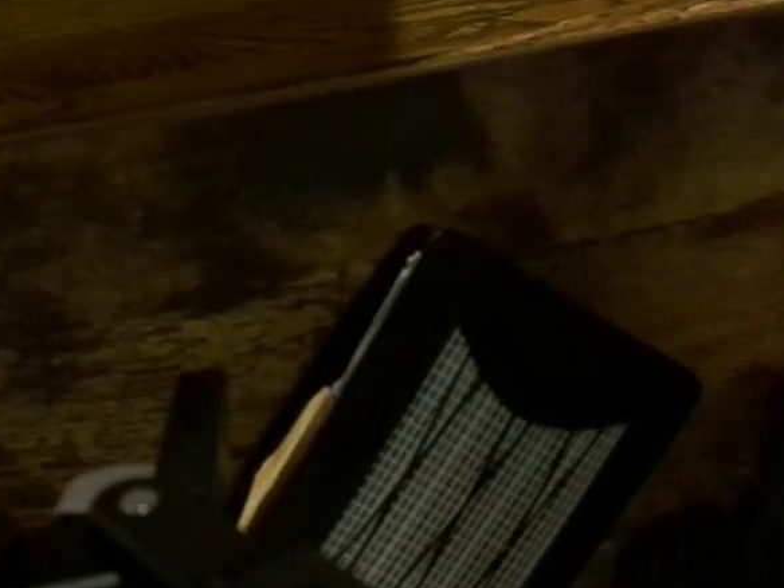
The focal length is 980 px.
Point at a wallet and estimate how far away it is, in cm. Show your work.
Pixel: (483, 471)
Opposite edges: (312, 358), (604, 532)
Size in pixels = √((604 − 312)² + (532 − 358)²) = 340 px
Physical size ≈ 8.9 cm
Distance from the camera = focal length × physical size ÷ size in pixels = 980 × 8.9 ÷ 340 = 25.7 cm
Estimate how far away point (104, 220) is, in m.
0.24
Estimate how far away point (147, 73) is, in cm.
97.0
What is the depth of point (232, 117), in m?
0.24
